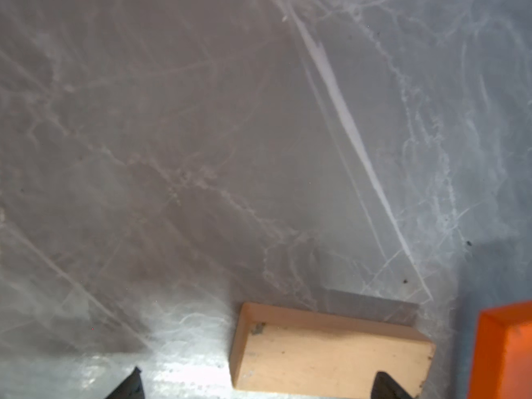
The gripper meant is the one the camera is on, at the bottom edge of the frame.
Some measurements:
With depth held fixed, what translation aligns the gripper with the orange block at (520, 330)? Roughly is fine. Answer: Right: 0.10 m, then up: 0.01 m
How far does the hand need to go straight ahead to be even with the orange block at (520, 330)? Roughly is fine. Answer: 0.02 m
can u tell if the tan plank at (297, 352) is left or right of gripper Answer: Right
